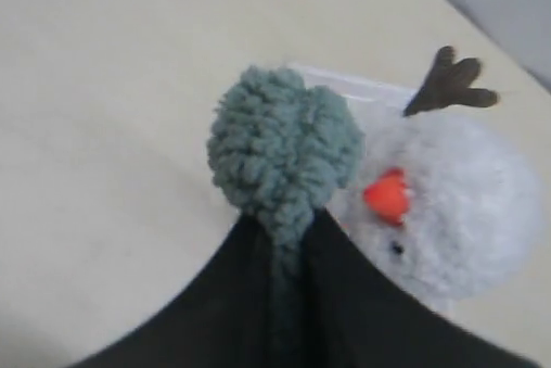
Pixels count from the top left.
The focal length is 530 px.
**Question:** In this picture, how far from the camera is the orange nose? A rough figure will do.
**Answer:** 11 inches.

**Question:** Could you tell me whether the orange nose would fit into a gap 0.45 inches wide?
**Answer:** Nope.

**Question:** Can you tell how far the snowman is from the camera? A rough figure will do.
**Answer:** 11 inches.

